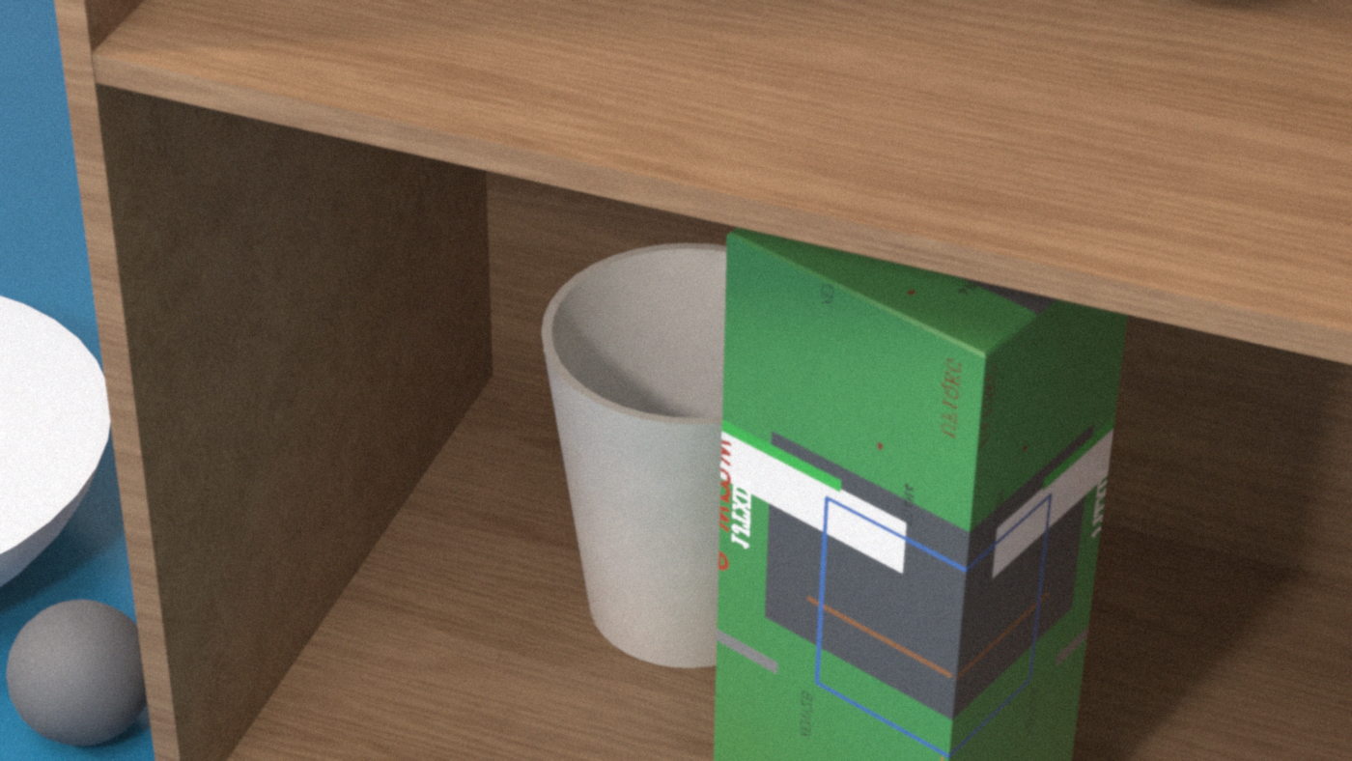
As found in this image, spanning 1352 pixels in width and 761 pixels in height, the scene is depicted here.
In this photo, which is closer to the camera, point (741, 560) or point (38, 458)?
point (741, 560)

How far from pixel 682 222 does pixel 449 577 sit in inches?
5.40

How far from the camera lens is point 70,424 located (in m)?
1.010

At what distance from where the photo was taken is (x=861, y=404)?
2.503ft

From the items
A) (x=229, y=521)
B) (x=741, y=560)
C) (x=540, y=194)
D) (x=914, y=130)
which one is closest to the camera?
(x=914, y=130)

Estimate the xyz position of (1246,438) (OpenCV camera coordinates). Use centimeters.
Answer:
(17.9, 1.8, 96.7)

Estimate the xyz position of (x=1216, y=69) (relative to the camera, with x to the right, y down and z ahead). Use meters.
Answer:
(0.130, -0.075, 0.738)

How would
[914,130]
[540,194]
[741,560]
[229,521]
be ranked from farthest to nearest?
[540,194] → [229,521] → [741,560] → [914,130]

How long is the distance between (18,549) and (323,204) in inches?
5.87

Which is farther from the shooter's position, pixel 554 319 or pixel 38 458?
pixel 38 458

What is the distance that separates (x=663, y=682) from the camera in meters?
0.947

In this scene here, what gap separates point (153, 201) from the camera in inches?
30.99

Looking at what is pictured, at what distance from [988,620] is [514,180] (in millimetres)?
287

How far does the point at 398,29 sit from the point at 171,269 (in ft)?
0.341

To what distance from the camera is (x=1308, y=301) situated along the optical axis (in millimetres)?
664

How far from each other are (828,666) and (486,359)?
27.0cm

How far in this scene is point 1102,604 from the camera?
97.7cm

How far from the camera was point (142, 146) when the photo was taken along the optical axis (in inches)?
30.49

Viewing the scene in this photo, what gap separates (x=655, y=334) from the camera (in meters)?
0.956

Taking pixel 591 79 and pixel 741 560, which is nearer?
pixel 591 79

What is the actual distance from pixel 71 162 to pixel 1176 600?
1.530 ft

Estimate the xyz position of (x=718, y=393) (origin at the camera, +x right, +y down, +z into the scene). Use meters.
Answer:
(0.013, 0.004, 0.967)

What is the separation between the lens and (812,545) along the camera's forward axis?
2.632ft
